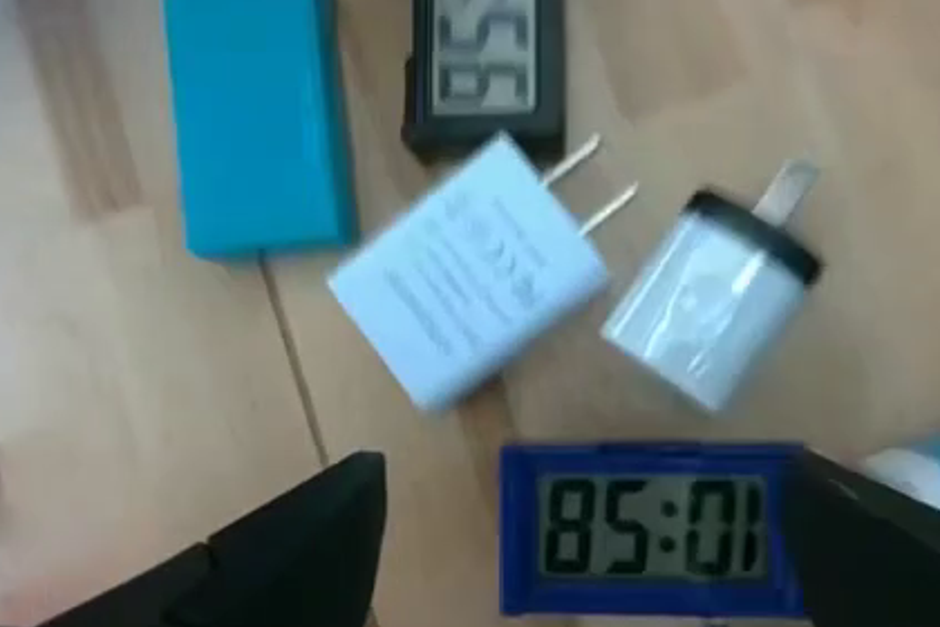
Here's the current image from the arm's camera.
> Suppose the teal block @ (260, 106) was accidentally set down in the small blue digital clock @ (650, 531)'s spot. To return it, should it go right or left in this view?
Left
> Suppose a tracker confused the two and placed the black clock @ (484, 45) at the teal block @ (260, 106)'s location. In the image, is its error toward the left or right?
Left
> If the gripper ignored the item closer to the image's bottom edge, which of the small blue digital clock @ (650, 531) or the teal block @ (260, 106) would it pick?
The teal block
